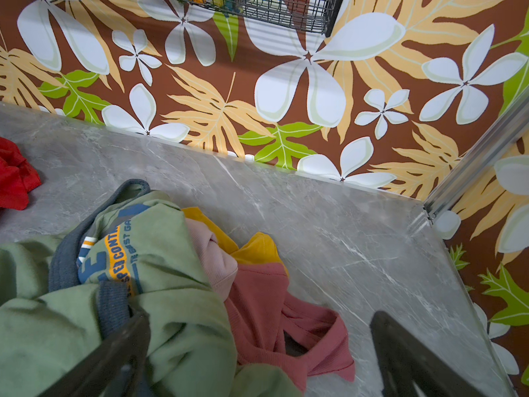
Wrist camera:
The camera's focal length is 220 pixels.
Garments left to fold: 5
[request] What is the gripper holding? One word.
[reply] Nothing
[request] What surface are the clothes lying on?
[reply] They are on a gray, marble-patterned surface.
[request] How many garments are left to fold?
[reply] 5 garments
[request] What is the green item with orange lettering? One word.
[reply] Clothing
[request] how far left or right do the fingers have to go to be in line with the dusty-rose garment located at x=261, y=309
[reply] Right by 0.005 meters
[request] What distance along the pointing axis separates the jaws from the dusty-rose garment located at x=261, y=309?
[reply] 0.102 meters
